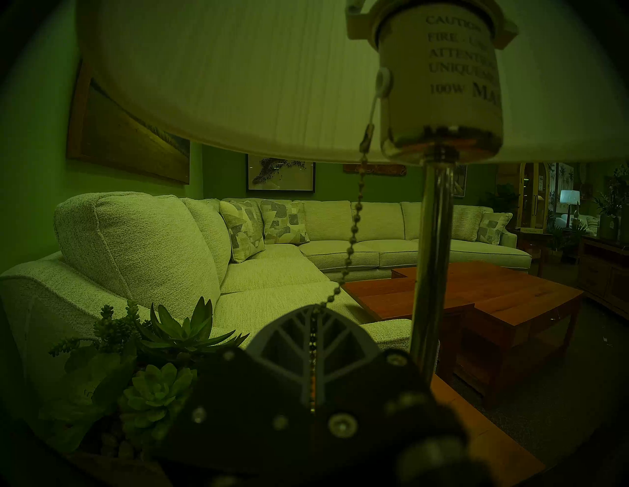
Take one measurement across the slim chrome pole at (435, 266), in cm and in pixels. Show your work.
Physical size: about 1.2 cm
Opposite edges: (417, 265), (447, 267)
Size in the image = sqrt((447 - 417)^2 + (267 - 265)^2) = 30 px
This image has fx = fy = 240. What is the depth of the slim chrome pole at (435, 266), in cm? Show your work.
Depth = focal length * physical size / size in the image = 240 * 1.2 / 30 = 9.6 cm
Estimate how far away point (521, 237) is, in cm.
224.0
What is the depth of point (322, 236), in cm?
241.5
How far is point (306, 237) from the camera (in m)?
2.241
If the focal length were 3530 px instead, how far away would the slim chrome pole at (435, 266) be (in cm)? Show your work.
Depth = focal length * physical size / size in the image = 3530 * 1.2 / 30 = 141.2 cm
